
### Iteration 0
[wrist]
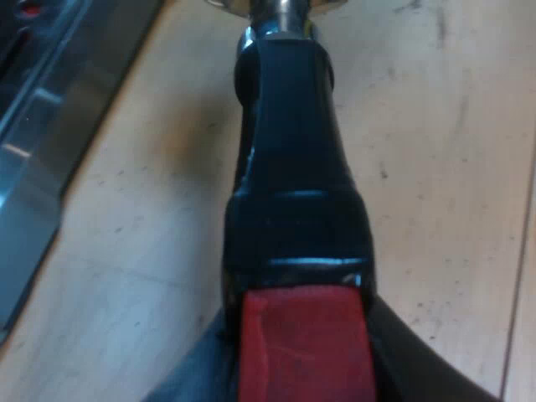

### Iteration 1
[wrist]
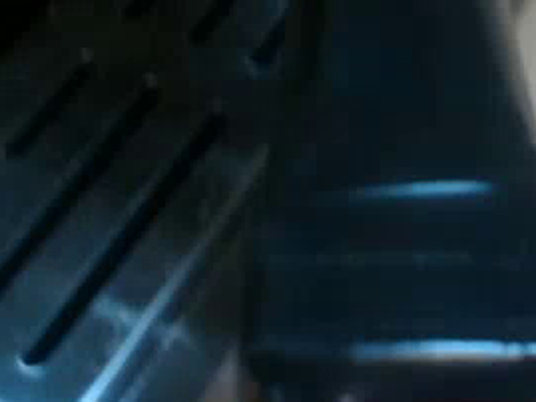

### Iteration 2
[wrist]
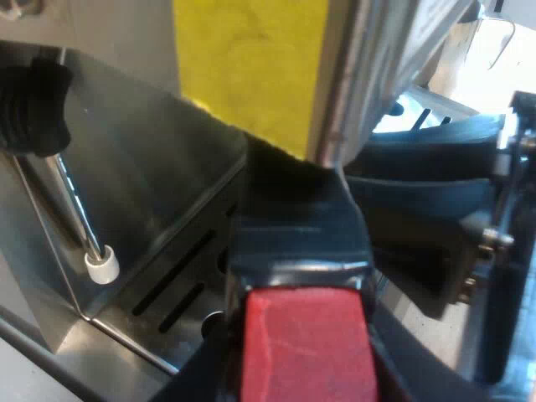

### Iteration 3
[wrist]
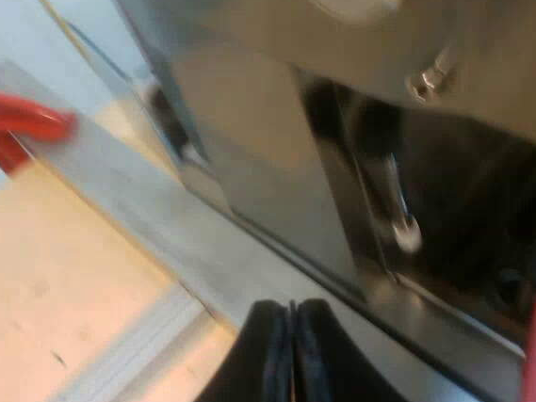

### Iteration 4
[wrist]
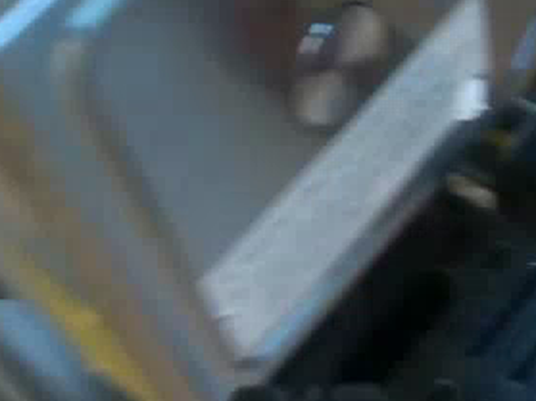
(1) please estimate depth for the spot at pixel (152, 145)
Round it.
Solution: 0.15 metres
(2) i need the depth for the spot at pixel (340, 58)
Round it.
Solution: 0.17 metres
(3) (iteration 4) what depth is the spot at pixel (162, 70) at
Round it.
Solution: 0.14 metres
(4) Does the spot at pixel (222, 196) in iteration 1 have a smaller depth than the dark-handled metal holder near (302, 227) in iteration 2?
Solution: No
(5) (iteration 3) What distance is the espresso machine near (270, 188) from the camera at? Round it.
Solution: 0.31 metres
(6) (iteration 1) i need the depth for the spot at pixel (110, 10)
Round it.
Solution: 0.27 metres
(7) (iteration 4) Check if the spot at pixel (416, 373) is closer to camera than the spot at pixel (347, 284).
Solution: No
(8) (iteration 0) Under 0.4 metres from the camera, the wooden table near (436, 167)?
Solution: Yes
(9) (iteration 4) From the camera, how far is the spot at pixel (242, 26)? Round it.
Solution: 0.15 metres
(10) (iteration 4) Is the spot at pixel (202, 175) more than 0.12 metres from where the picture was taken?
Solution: Yes
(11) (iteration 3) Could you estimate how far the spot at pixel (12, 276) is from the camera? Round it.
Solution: 0.47 metres
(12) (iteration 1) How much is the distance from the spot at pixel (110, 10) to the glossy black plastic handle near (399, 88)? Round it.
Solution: 0.18 metres
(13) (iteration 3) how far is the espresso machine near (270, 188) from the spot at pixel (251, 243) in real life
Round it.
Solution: 0.06 metres
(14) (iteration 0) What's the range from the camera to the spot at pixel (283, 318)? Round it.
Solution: 0.08 metres
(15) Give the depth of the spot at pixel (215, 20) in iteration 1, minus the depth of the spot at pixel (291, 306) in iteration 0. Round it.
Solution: 0.19 metres
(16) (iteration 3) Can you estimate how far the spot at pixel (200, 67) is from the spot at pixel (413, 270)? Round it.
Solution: 0.16 metres
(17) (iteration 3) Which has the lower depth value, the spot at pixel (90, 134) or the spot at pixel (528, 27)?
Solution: The spot at pixel (528, 27)
